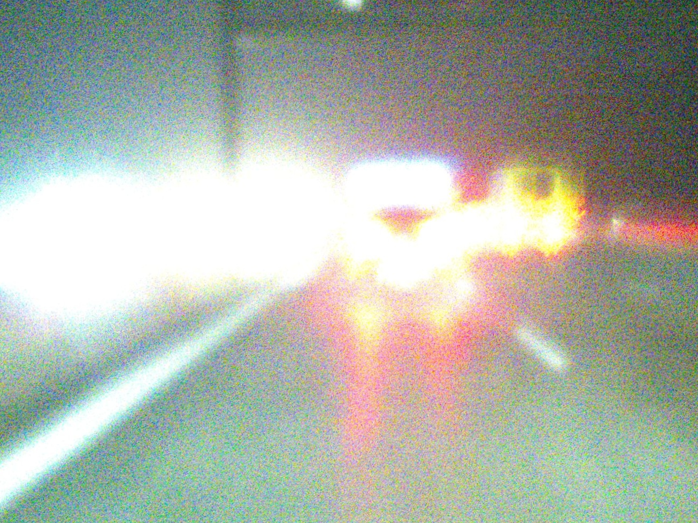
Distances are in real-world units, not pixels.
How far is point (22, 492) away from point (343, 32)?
4513 centimetres

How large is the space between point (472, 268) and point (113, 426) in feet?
57.9

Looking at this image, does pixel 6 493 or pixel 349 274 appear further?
pixel 349 274

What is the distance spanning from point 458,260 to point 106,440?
18202 mm

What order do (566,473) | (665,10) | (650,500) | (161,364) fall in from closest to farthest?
(650,500), (566,473), (161,364), (665,10)

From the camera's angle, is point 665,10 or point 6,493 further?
point 665,10

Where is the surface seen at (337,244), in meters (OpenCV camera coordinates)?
(-0.19, -0.28, 30.17)

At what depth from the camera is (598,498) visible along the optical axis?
9.77m

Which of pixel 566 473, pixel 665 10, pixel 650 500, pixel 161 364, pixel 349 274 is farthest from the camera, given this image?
pixel 665 10

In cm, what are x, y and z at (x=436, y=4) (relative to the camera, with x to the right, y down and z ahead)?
(260, -758, 5416)

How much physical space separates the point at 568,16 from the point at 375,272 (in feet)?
84.6

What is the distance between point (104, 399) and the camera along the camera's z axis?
45.8 feet

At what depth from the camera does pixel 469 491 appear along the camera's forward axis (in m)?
9.84

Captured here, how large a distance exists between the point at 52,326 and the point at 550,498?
27.6 ft

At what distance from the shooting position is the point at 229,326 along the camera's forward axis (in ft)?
78.7

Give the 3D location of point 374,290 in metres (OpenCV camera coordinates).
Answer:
(0.43, 0.47, 30.37)

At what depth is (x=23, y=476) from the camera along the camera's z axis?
10.5 m

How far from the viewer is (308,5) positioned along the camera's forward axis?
54.4 m

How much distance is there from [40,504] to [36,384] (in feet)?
20.0

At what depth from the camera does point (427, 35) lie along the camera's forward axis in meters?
54.3

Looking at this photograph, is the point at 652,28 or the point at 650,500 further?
the point at 652,28

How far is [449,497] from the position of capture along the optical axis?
9.75m

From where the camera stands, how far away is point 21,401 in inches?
558
